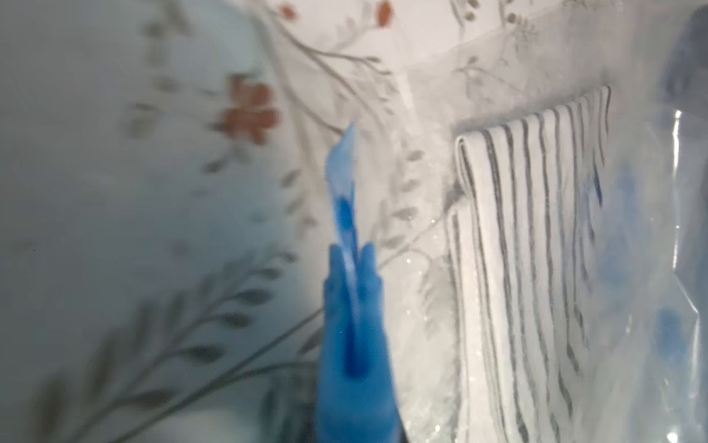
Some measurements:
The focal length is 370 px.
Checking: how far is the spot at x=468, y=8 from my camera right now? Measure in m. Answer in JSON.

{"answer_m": 0.128}

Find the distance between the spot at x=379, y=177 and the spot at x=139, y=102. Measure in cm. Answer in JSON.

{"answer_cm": 5.9}

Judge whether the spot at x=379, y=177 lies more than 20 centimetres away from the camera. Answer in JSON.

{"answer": false}

